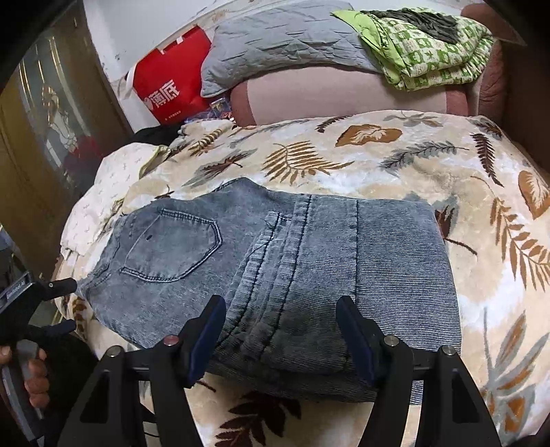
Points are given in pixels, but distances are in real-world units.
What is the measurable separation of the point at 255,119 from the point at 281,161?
0.369 m

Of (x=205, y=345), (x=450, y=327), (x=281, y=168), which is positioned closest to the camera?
(x=205, y=345)

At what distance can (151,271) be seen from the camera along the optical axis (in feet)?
0.692

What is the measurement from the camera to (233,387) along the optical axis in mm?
135

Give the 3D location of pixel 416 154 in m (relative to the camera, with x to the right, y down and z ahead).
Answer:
(0.226, -0.143, 0.271)

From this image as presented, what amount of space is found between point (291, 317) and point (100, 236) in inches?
19.81

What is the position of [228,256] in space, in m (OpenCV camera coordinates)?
(-0.050, 0.014, 0.210)

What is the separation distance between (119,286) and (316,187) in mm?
277

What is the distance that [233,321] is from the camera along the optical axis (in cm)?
15.3

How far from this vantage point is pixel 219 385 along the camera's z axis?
13.8 cm

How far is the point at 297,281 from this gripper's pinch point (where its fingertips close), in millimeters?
39

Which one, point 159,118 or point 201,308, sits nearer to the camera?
point 201,308

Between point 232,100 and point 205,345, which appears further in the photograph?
point 232,100

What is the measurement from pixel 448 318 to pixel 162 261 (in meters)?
0.284

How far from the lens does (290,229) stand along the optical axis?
0.200 meters

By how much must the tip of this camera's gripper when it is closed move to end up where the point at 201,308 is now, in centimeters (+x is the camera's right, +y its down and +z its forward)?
(-6.8, 2.2, 4.0)

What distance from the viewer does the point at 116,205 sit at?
45.5cm

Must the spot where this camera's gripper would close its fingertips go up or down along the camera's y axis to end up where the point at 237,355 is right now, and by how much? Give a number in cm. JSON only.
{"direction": "down", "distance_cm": 4.0}

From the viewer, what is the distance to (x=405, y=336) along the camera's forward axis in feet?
0.384

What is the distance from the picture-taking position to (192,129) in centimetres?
64.6

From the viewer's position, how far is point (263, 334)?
5.35 inches

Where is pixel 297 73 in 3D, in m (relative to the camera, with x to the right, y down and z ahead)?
(0.056, -0.504, 0.483)

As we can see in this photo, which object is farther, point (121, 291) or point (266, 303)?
point (121, 291)

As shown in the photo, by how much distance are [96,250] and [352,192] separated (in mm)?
490

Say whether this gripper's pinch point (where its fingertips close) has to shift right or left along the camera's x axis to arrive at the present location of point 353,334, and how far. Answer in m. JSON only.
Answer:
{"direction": "right", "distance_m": 0.033}

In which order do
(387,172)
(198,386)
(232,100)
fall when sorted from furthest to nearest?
(232,100)
(387,172)
(198,386)

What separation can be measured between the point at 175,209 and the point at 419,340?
31.2cm
